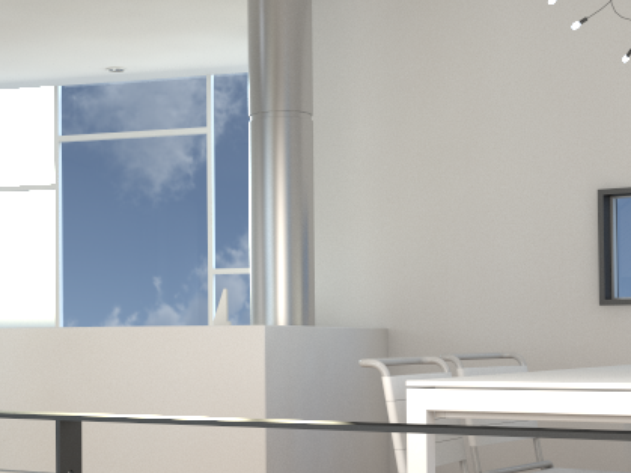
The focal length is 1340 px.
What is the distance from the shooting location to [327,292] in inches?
210

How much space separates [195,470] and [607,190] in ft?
6.79

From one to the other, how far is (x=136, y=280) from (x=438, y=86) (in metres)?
3.51

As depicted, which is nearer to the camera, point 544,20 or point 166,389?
point 166,389

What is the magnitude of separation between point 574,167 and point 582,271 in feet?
1.22

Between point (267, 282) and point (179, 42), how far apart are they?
10.1 feet

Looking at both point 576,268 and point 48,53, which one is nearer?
point 576,268

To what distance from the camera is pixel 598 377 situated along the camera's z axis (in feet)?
8.68

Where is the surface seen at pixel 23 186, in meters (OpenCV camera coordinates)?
(-1.85, -0.32, 8.36)

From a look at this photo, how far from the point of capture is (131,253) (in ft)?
26.9

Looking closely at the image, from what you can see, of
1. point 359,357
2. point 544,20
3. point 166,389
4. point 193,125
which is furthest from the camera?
point 193,125

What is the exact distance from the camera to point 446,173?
5.11m

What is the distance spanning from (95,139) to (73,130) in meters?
0.18

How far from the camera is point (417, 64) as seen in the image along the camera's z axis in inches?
205

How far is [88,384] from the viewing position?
11.4 ft

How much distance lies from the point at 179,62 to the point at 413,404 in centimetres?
549

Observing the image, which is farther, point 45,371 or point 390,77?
point 390,77

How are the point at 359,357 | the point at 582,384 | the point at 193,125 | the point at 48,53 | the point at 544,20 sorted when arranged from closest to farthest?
the point at 582,384 < the point at 359,357 < the point at 544,20 < the point at 48,53 < the point at 193,125

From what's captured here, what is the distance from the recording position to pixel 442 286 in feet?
16.7

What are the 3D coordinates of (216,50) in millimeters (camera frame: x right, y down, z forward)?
(-554, -1028, 7444)

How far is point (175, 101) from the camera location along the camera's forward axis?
8.20m

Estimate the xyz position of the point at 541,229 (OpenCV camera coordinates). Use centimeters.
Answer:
(81, -2, 491)

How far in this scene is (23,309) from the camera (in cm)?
833
